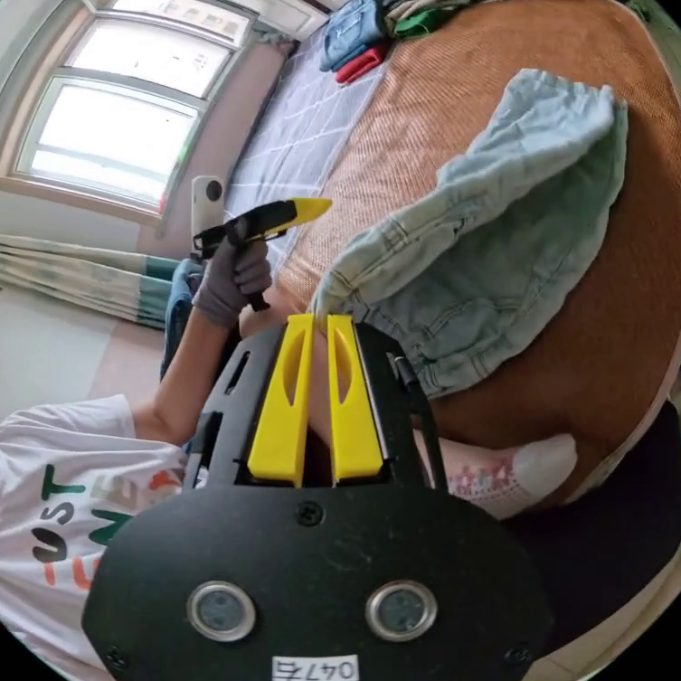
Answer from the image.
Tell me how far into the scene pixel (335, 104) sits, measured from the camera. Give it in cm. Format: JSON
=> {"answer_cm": 58.8}
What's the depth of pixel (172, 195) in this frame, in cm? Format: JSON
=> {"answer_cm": 136.5}
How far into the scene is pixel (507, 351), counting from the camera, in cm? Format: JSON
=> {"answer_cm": 20.1}
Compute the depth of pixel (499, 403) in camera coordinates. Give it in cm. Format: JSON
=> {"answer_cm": 21.1}
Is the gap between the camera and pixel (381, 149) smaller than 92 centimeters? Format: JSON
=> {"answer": true}
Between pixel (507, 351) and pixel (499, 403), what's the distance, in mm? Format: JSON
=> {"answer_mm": 51}
